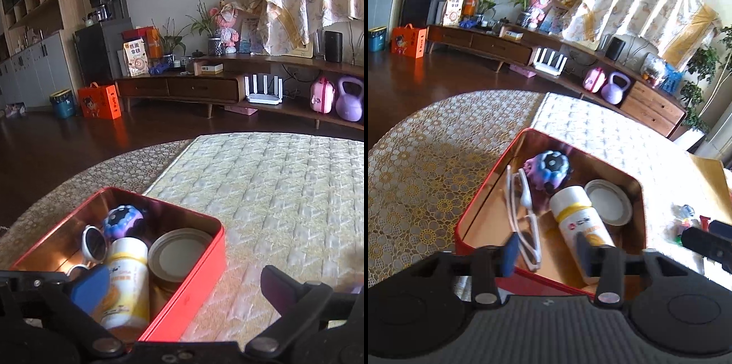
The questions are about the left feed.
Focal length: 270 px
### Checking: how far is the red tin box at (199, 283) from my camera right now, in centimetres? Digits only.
23.4

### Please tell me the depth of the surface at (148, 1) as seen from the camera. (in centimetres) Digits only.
197.2

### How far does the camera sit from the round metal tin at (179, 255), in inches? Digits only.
11.0

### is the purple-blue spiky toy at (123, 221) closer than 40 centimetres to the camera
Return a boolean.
True

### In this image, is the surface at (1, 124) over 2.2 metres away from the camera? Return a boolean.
True

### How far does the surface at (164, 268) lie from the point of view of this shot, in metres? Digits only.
0.265

